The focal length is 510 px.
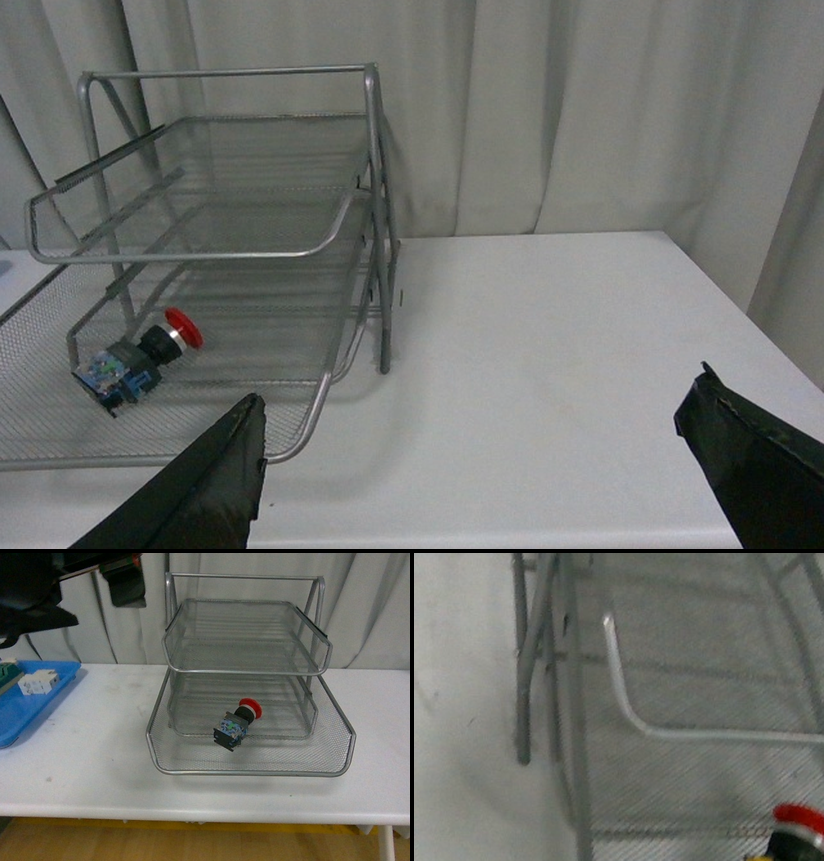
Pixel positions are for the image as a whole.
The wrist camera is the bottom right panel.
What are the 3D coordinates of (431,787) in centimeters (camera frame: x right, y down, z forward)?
(-13.1, 5.6, 34.3)

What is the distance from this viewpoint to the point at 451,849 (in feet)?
1.078

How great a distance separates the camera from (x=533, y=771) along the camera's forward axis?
1.233 feet

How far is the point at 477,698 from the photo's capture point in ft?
1.276

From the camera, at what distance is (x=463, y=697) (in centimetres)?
38.5

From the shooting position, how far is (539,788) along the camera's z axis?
1.218 feet

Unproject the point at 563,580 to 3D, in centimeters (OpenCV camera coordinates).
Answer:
(-3.2, -7.2, 29.1)

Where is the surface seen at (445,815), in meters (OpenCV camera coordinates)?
(-0.119, 0.074, 0.337)

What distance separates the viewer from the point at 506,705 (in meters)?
0.396

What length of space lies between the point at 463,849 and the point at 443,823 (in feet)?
0.073

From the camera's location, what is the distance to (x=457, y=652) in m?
0.402

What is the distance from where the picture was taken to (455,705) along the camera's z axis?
1.246ft

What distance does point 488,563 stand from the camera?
17.96 inches
